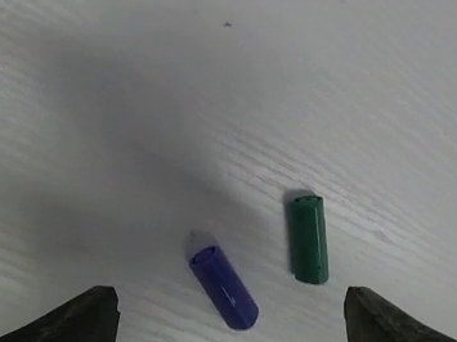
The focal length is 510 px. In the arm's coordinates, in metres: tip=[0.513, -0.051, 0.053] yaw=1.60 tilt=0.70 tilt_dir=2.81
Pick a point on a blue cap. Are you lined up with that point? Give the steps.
Blue cap: at (210, 265)
Going straight down, the gripper lands at: (214, 275)
Offset right in the picture ≈ -0.002 m
Offset up in the picture ≈ 0.004 m
Picture right, in the arm's axes = (cos(yaw), sin(yaw)) = (cos(1.60), sin(1.60)) = (-0.029, 1.000)
Picture up, in the arm's axes = (-sin(yaw), cos(yaw)) = (-1.000, -0.029)
Move = offset right × picture right + offset up × picture up = -0.002 × (-0.029, 1.000) + 0.004 × (-1.000, -0.029) = (-0.004, -0.002) m
Goal = tip + move = (0.513, -0.051) + (-0.004, -0.002) = (0.509, -0.053) m
Length of the move = √((-0.004)² + (-0.002)²) = 0.004 m
Lined up (within 0.02 m)? 0.004 < 0.02, so yes
